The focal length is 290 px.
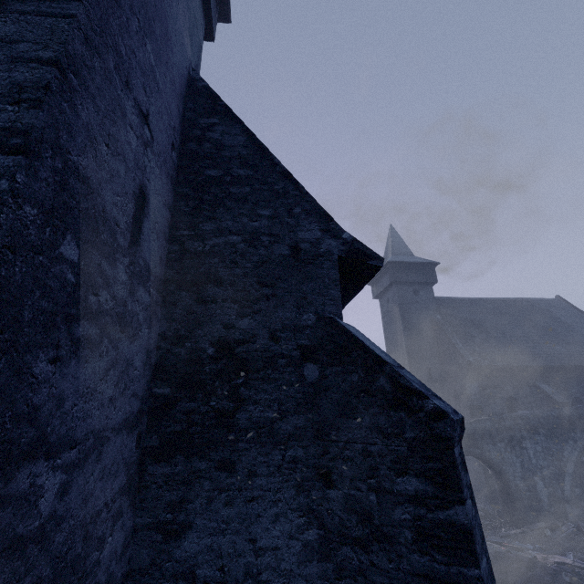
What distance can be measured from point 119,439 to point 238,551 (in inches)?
66.7

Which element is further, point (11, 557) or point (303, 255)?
point (303, 255)

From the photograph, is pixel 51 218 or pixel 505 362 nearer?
pixel 51 218

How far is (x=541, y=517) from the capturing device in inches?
464

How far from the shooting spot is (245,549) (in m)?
2.99

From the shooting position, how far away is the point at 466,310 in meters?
22.9

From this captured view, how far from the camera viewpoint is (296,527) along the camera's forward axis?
122 inches

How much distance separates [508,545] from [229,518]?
44.8 ft

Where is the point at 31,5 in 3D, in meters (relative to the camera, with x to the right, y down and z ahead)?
(-1.82, -2.00, 2.04)

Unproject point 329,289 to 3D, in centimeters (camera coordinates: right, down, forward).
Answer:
(54, -3, 413)

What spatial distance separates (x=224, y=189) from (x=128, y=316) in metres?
2.62

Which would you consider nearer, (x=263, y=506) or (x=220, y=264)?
(x=263, y=506)

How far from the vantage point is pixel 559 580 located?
778 cm

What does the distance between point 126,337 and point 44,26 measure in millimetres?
2383

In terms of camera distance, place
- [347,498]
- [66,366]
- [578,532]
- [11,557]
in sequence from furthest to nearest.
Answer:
[578,532] > [347,498] > [66,366] > [11,557]

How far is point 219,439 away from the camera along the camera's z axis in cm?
333

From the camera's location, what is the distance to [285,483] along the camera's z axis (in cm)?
323

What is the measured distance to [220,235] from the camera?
4297 mm

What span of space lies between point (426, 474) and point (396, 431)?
0.43 m

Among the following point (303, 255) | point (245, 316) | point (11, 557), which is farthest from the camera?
point (303, 255)

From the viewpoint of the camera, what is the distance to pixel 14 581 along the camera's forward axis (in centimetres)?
151

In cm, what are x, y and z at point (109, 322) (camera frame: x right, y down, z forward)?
(-156, 26, 250)

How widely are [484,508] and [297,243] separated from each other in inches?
621
